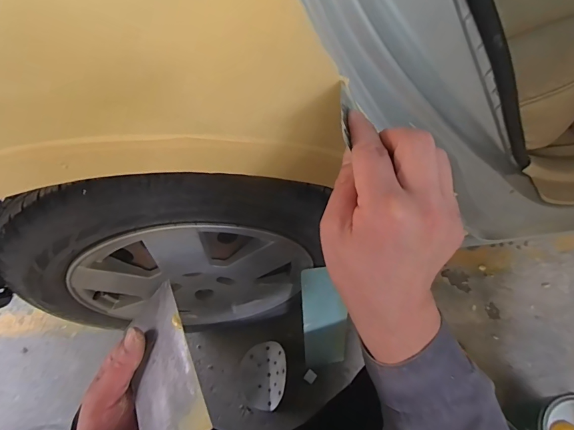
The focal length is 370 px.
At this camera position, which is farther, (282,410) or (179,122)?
(282,410)

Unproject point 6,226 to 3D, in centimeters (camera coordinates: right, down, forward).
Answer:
(-36.4, 1.5, 48.6)

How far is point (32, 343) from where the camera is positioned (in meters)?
0.943

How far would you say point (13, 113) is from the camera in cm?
27.6

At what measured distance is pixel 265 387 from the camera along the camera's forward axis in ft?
2.872

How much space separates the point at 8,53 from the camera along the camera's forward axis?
239 millimetres

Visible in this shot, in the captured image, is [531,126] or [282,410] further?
[282,410]

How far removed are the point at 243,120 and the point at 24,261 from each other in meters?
0.416

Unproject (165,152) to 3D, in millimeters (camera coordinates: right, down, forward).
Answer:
(-103, -53, 318)

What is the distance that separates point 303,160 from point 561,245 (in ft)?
3.519

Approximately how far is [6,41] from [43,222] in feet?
0.933

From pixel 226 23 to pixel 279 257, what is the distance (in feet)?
1.373

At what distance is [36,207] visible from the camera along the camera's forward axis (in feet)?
1.494

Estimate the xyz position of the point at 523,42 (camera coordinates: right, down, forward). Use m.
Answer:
(0.399, -0.290, 0.631)

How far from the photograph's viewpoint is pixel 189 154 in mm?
321

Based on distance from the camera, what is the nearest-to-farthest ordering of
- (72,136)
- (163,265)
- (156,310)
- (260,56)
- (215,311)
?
1. (260,56)
2. (72,136)
3. (156,310)
4. (163,265)
5. (215,311)

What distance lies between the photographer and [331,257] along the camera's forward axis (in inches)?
9.92

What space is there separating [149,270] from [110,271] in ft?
0.190

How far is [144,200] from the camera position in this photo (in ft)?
1.458

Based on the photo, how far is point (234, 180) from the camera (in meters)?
0.443

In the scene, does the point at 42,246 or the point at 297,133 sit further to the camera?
the point at 42,246

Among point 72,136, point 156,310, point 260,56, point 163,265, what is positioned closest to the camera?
point 260,56

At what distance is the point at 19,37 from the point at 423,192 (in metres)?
0.265
